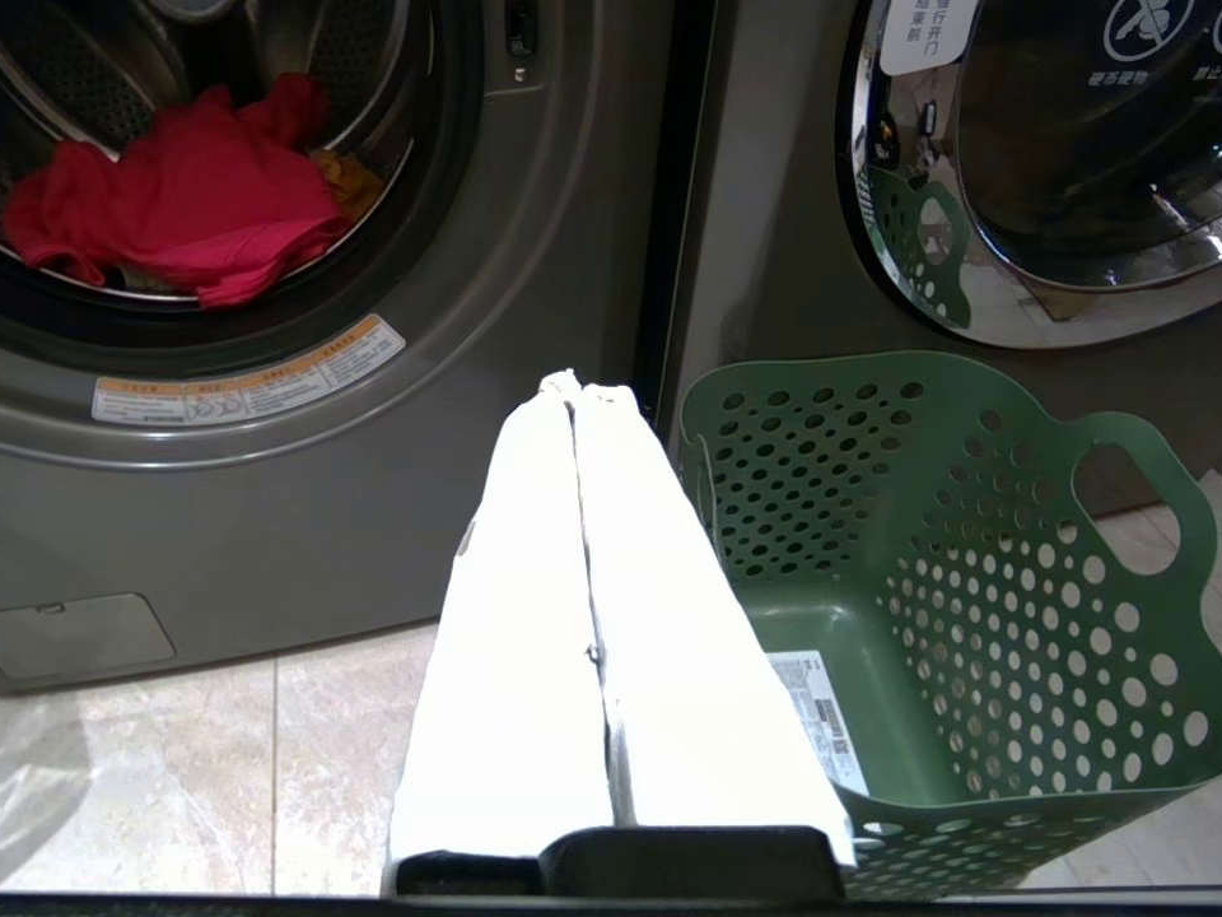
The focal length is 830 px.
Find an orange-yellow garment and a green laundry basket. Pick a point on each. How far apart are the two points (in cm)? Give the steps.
Orange-yellow garment: at (355, 182), depth ≈ 70.8 cm
Green laundry basket: at (1039, 696), depth ≈ 62.7 cm
Gap across the image ≈ 68.2 cm
Depth gap = 70.8 − 62.7 = 8.1 cm
Total distance = √(gap across the image² + depth gap²) = √(68.2² + 8.1²) = 68.7 cm
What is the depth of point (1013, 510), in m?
0.658
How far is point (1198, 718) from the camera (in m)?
0.493
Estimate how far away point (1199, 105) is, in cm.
56.9
